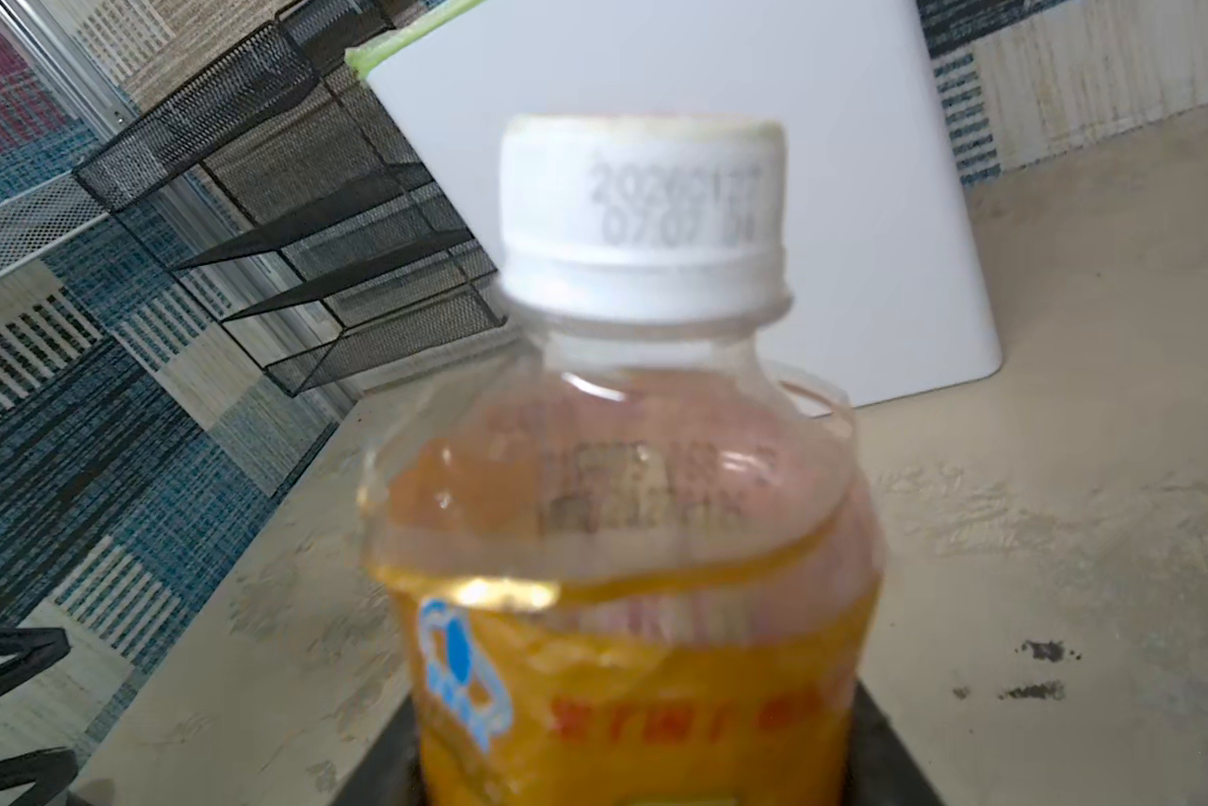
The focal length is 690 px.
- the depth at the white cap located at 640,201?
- 6 centimeters
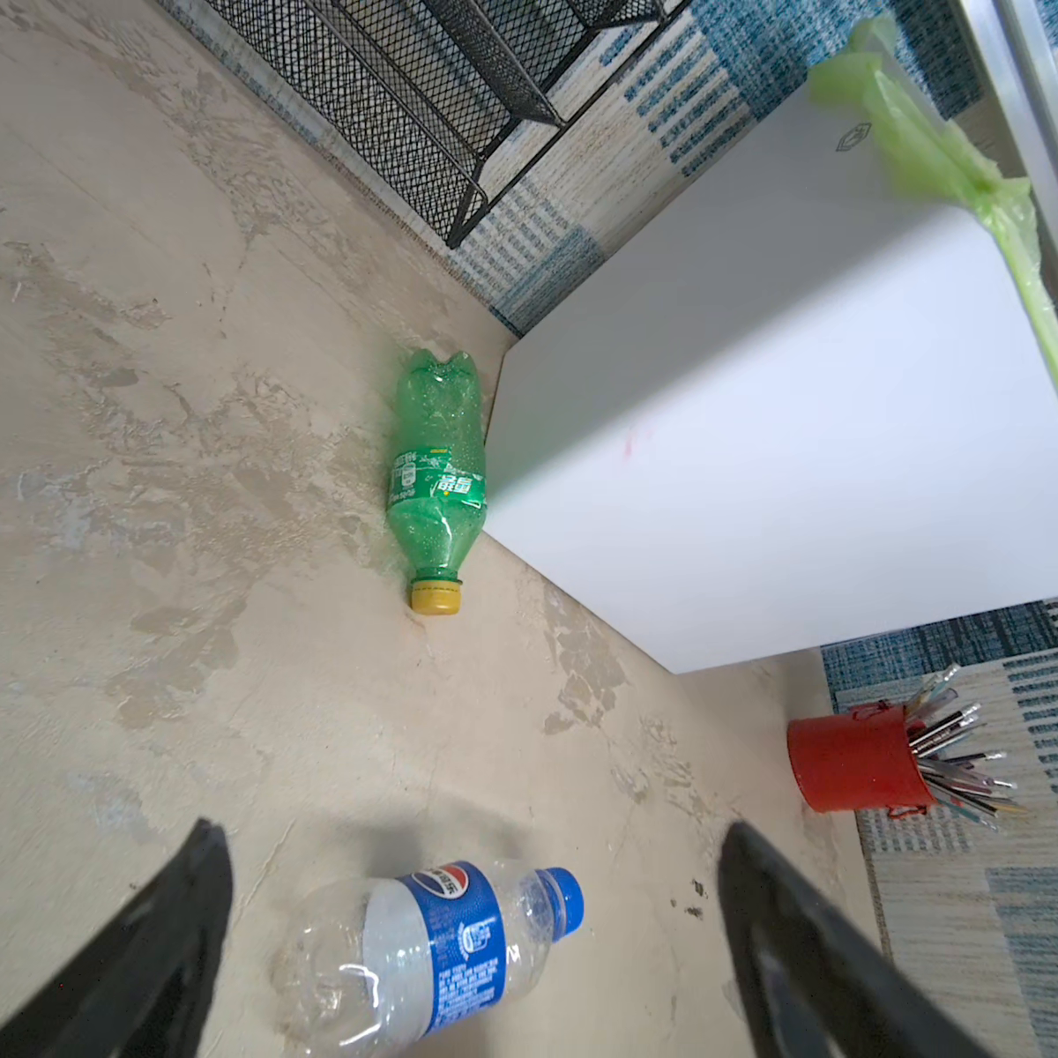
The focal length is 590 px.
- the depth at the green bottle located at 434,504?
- 36 centimeters
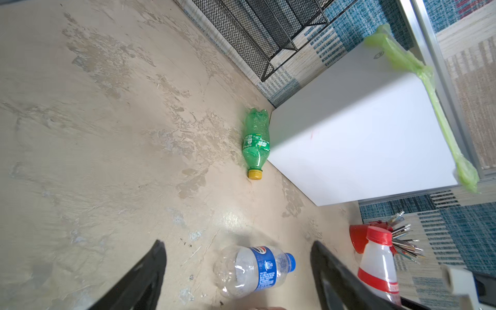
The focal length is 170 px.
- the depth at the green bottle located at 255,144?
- 38 centimeters
